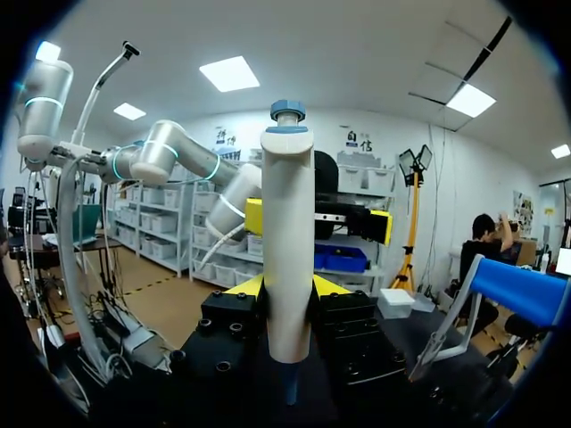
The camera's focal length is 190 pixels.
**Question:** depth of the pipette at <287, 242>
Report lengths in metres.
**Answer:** 0.082 m.

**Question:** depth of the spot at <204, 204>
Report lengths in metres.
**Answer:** 2.068 m.

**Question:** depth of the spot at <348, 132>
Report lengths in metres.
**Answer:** 2.351 m.

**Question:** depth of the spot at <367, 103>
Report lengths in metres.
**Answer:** 2.136 m.

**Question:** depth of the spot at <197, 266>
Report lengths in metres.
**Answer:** 2.087 m.

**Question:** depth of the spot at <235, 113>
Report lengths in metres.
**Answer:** 2.732 m.

